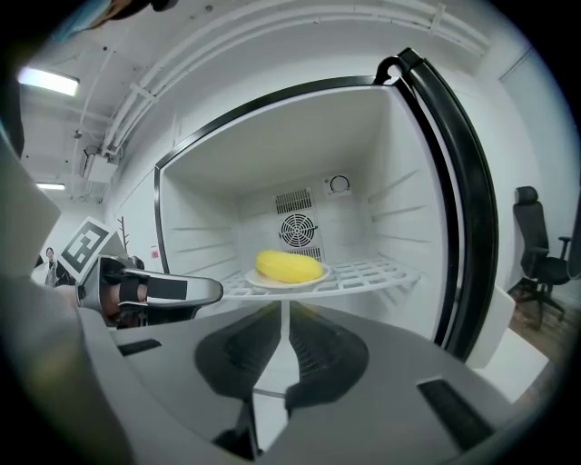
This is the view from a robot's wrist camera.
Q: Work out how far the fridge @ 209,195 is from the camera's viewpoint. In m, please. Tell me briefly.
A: 0.292 meters or so.
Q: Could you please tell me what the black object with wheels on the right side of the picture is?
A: It is an office chair.
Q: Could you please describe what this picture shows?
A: A wide-angle view from a gripper shows an open fridge with a white interior, where a yellow item that looks like corn rests on a plate on a grid shelf.
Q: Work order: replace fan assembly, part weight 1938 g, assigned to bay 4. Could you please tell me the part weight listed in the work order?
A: The listed part weight is 1938 g.
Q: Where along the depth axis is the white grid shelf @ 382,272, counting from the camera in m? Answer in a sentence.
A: It's 0.183 meters away.
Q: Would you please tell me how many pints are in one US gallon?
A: Eight pints.
